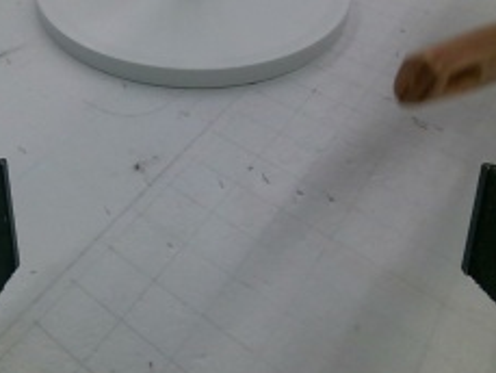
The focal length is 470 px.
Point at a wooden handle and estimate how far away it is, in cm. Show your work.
Location: (481, 57)
Endpoints: (472, 31), (491, 82)
Apparent size = √((491 - 472)² + (82 - 31)²) = 54 px
Physical size ≈ 2.2 cm
Depth = focal length × physical size / apparent size = 470 × 2.2 / 54 = 19.1 cm
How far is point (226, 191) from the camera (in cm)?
21.4
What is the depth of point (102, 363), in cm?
16.4
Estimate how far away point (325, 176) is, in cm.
22.1
